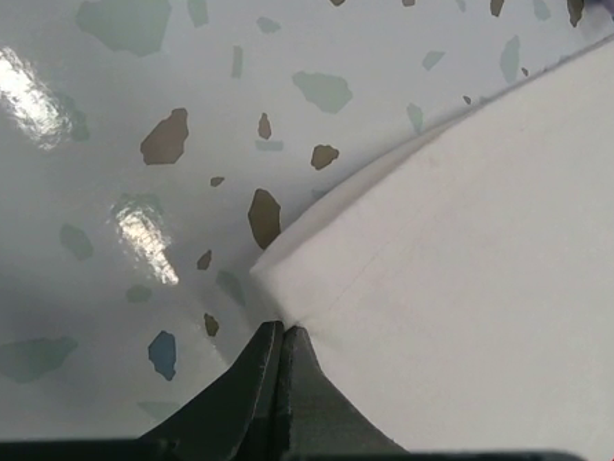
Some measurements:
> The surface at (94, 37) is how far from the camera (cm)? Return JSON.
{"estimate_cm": 15.7}
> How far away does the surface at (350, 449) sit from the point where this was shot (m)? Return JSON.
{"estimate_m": 0.070}
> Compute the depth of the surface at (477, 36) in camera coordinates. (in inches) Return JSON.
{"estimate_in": 9.3}
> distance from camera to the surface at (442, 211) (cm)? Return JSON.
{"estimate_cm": 21.2}
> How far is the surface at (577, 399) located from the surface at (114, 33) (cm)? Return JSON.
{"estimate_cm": 27.9}
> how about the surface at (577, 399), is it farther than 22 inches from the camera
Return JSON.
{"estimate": false}
